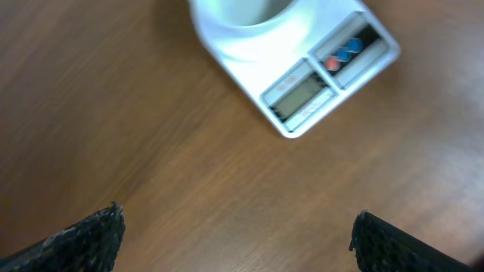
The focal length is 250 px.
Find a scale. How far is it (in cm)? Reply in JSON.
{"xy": [299, 59], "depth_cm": 27.2}
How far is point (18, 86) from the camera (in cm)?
38.5
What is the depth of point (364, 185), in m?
0.275
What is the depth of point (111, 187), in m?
0.343
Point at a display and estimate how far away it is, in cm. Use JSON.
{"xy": [286, 106], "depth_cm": 27.7}
